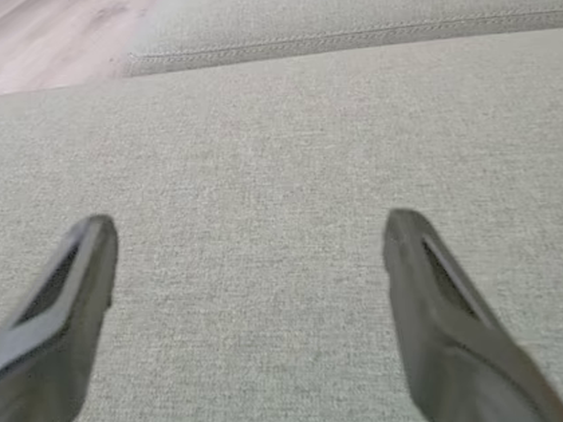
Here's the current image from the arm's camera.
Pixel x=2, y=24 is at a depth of 2150 millimetres.
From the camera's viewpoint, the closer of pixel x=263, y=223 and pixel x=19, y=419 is pixel x=19, y=419.
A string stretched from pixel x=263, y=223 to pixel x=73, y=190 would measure 108 millimetres.
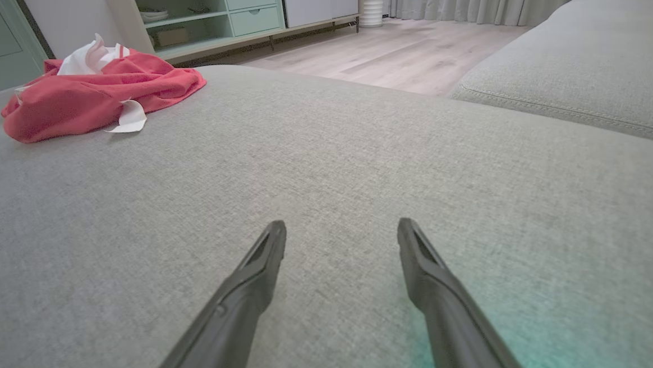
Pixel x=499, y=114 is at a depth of 231 millimetres.
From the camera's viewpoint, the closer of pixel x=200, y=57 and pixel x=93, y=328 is pixel x=93, y=328.
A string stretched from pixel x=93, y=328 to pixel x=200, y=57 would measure 2448 millimetres.
